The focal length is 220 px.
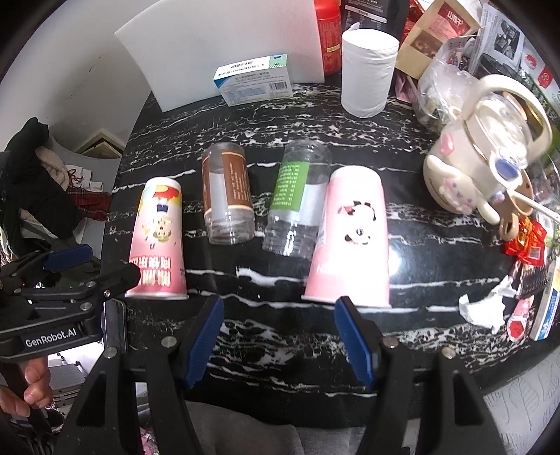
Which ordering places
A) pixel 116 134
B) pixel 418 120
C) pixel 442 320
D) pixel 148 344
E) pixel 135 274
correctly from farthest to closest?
pixel 116 134, pixel 148 344, pixel 418 120, pixel 442 320, pixel 135 274

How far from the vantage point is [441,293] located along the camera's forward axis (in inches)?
8.49

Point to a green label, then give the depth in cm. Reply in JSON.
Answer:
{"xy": [294, 203], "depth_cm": 21.3}

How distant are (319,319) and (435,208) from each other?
0.715 feet

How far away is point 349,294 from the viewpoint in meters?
0.166

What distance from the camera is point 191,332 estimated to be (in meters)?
0.083

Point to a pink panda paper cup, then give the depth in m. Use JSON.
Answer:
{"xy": [352, 231], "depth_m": 0.182}

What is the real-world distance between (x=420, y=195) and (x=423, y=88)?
6.78 inches

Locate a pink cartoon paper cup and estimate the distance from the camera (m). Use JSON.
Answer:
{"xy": [159, 238], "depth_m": 0.237}

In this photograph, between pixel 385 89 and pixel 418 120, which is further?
pixel 418 120

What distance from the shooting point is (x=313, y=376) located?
0.766 ft

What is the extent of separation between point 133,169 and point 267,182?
316mm

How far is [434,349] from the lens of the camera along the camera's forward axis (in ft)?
0.667

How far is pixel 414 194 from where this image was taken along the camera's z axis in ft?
0.805

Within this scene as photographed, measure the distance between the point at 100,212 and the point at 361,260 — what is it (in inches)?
39.79

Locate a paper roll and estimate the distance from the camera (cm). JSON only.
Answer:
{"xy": [368, 70], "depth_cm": 18.8}

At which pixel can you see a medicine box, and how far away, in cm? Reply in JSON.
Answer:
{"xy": [254, 81], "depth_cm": 27.4}

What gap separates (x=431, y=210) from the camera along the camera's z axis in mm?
237

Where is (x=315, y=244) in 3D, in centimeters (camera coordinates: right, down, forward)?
(3.8, 0.3, 21.9)

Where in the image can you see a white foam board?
[217, 46]

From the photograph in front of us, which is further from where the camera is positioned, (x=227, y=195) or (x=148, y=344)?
(x=148, y=344)

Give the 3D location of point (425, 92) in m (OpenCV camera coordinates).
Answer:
(0.215, -0.219, 0.202)

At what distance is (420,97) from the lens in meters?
0.211
